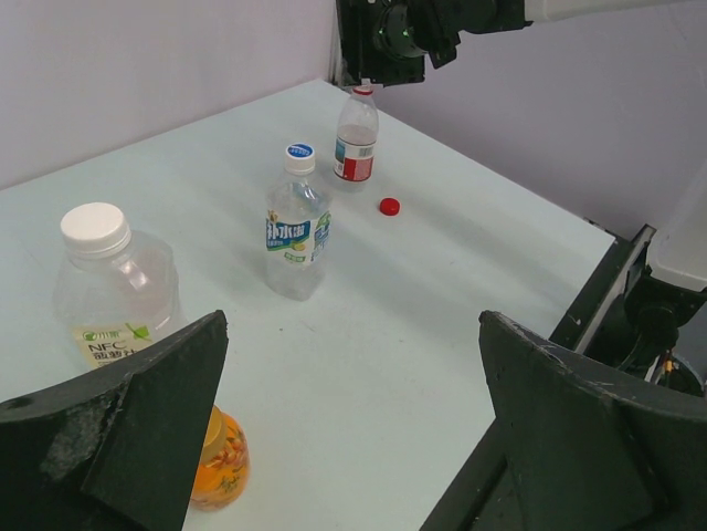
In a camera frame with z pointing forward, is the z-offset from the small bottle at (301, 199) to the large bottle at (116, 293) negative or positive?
Negative.
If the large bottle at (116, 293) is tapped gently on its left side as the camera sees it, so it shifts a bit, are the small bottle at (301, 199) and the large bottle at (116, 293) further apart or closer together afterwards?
Closer together.
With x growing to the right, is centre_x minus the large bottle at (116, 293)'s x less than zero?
No.
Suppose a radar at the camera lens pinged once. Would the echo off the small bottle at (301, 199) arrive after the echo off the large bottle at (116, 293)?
Yes.
